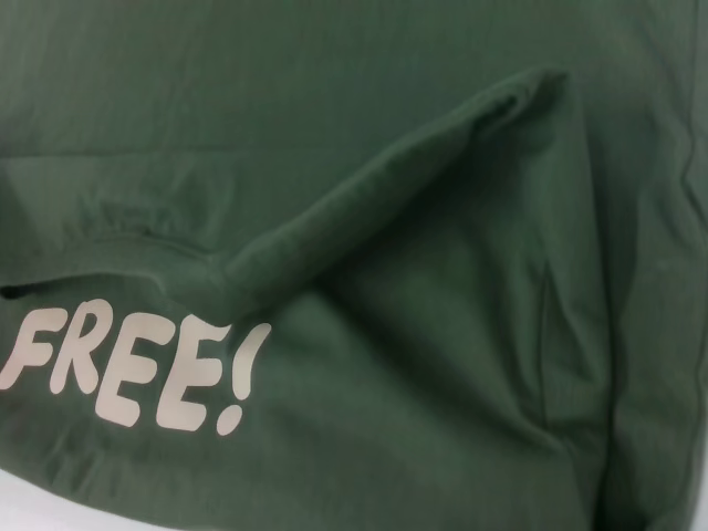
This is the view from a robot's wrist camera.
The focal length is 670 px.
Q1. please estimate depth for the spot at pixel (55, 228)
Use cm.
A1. around 40.4 centimeters

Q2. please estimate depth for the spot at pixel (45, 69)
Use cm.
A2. around 47.8 centimeters

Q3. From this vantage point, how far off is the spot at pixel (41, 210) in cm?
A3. around 41.8 centimeters

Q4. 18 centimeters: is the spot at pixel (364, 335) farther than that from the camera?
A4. yes

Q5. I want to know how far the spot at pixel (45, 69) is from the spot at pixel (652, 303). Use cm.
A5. around 43.5 centimeters

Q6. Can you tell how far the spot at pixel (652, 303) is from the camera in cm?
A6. around 22.5 centimeters

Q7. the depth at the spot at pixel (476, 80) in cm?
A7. around 29.4 centimeters

